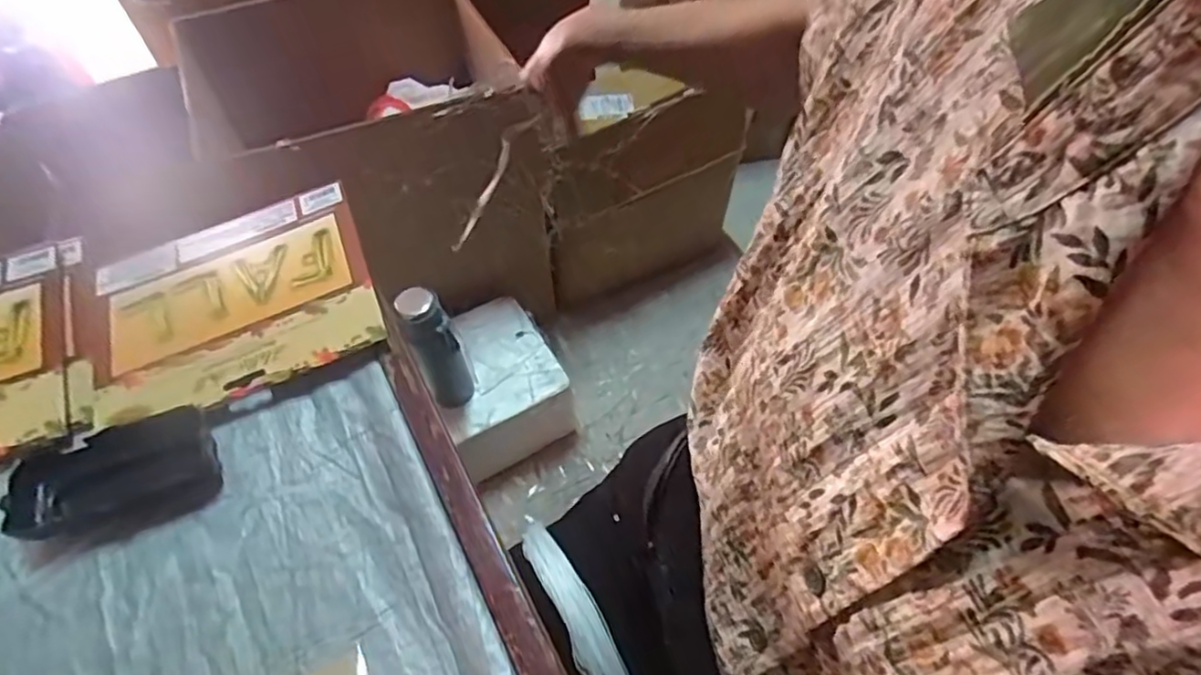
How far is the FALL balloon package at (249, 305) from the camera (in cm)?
45.6
